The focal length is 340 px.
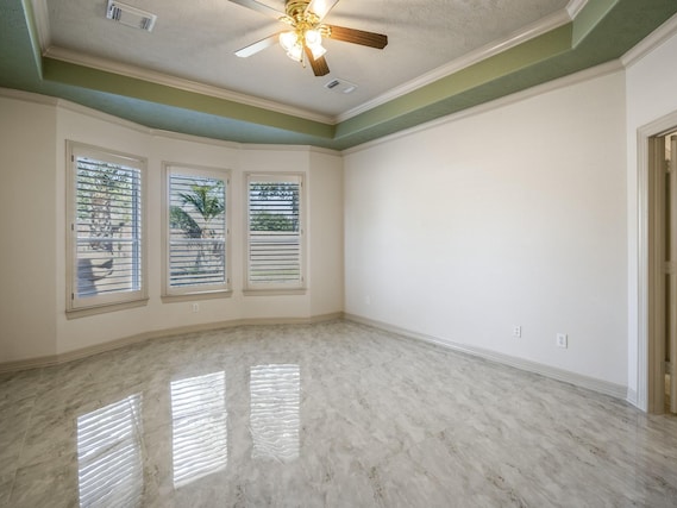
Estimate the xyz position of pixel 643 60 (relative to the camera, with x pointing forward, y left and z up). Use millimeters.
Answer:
(2519, -2351, 1494)

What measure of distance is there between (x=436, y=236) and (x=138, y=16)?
3.66 meters

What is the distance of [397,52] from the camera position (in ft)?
10.8

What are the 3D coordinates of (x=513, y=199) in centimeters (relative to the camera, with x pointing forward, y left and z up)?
(349, -185, 58)

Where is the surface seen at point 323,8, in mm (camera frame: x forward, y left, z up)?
(2347, 103, 1701)

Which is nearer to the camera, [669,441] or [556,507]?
[556,507]

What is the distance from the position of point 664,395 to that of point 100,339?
558cm

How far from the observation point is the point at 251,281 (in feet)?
17.8

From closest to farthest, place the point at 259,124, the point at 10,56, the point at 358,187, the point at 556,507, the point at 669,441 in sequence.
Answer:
the point at 556,507
the point at 669,441
the point at 10,56
the point at 259,124
the point at 358,187

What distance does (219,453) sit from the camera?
2.14m

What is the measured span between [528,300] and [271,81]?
12.1 ft

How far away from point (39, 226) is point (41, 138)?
915 millimetres

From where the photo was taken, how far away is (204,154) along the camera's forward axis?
5.05m

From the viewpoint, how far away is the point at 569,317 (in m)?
3.07

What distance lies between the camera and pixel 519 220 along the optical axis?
344cm

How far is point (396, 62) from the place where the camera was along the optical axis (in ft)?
11.4

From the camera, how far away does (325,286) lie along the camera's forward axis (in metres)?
5.66

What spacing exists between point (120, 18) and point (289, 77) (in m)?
1.58

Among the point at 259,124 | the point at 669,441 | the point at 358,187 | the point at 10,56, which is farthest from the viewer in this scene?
the point at 358,187

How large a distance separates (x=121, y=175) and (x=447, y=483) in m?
4.74

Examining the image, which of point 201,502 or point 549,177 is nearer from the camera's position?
point 201,502

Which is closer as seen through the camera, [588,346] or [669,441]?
[669,441]

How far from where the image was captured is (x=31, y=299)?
3.62m
